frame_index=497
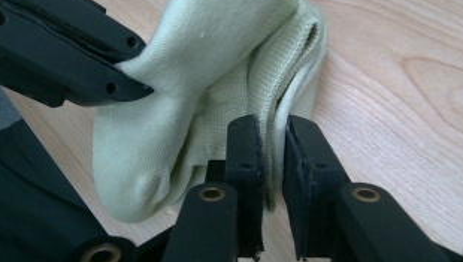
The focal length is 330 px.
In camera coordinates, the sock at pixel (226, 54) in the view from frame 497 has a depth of 8.3 cm.
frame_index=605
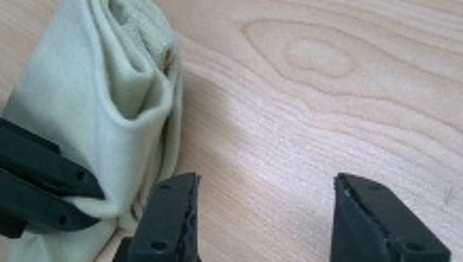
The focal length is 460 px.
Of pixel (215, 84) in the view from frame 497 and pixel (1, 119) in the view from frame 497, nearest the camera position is pixel (215, 84) in the view from frame 497.
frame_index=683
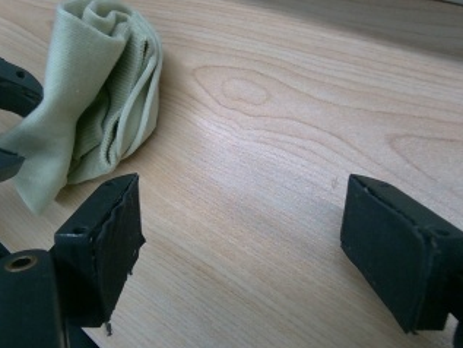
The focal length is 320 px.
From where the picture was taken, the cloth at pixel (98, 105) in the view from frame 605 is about 13.1 cm away.
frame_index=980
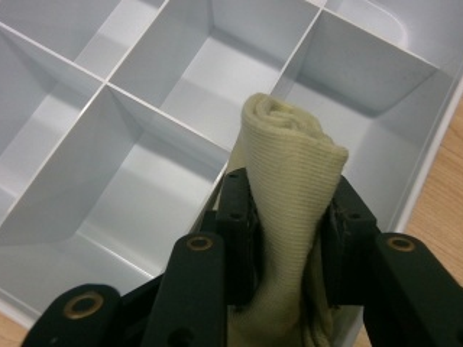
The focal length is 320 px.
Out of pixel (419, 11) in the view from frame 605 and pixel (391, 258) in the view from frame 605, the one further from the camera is pixel (419, 11) in the view from frame 605.
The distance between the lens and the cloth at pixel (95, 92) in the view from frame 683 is 14.5 cm.
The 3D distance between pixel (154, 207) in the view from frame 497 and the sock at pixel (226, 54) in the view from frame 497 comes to 5.8 cm.
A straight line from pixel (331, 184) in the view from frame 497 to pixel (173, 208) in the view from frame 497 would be 7.6 cm long.
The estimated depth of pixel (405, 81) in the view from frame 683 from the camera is 13.1 cm.
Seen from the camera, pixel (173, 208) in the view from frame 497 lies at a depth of 12.6 cm.
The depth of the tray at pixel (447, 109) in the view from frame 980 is 10.2 cm.
